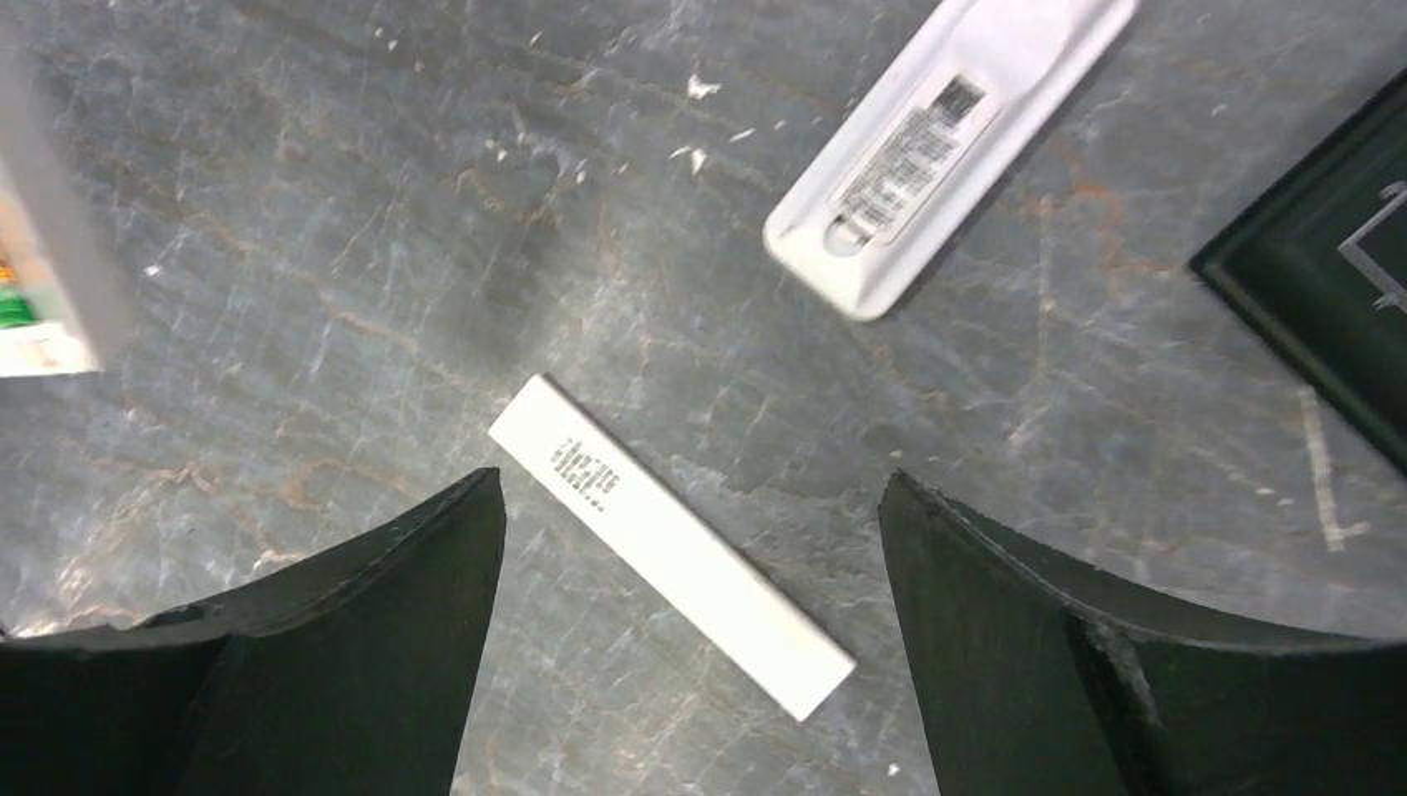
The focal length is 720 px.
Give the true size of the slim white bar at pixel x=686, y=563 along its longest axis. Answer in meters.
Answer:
Roughly 0.150 m
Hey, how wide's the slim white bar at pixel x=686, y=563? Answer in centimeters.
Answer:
Roughly 2.9 cm
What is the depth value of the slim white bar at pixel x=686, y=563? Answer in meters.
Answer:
Roughly 0.252 m
